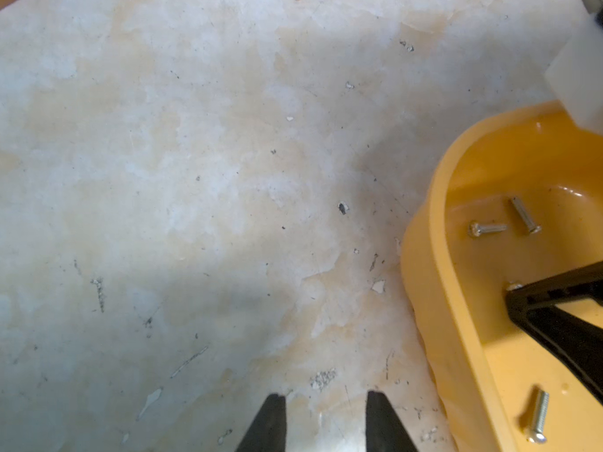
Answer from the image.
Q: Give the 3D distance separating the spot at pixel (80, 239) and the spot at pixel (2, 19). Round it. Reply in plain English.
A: The actual distance between the spot at pixel (80, 239) and the spot at pixel (2, 19) is close to 15 cm.
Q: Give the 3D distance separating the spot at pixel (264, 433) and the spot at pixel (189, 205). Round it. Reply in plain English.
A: The actual distance between the spot at pixel (264, 433) and the spot at pixel (189, 205) is close to 12 cm.
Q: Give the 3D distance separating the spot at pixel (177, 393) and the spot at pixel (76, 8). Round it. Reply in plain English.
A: The actual distance between the spot at pixel (177, 393) and the spot at pixel (76, 8) is close to 23 cm.
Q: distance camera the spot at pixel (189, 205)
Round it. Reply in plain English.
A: The picture puts the spot at pixel (189, 205) at a depth of 17 cm.
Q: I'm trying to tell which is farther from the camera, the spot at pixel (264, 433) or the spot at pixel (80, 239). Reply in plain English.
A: In terms of distance to the camera, between the spot at pixel (264, 433) and the spot at pixel (80, 239) the larger belongs to the spot at pixel (80, 239).
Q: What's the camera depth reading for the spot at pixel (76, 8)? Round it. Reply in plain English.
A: From where the picture was taken, the spot at pixel (76, 8) is about 21 cm away.
